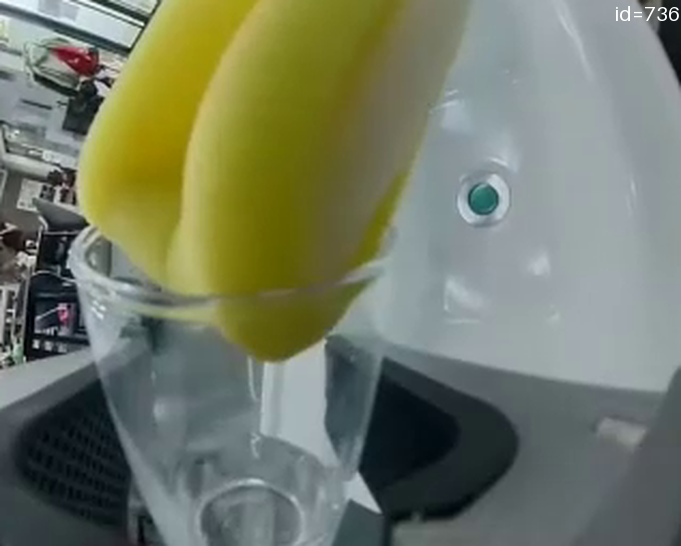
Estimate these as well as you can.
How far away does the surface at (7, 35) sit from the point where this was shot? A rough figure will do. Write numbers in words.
One hundred ninety centimetres
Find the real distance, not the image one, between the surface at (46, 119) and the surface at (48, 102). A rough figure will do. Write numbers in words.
Thirty-five centimetres
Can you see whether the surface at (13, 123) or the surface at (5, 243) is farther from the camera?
The surface at (13, 123)
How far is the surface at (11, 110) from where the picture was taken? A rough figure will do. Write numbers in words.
Three hundred twelve centimetres
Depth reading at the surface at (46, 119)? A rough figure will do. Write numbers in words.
Three hundred forty centimetres
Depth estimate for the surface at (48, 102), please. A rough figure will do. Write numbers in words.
Three hundred twenty-one centimetres
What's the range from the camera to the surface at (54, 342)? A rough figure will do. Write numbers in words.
One hundred fifty-four centimetres
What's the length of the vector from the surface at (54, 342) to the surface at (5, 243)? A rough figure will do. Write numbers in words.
Two hundred eighty-two centimetres
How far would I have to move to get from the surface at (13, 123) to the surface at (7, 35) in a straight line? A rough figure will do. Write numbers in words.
One hundred ninety-seven centimetres
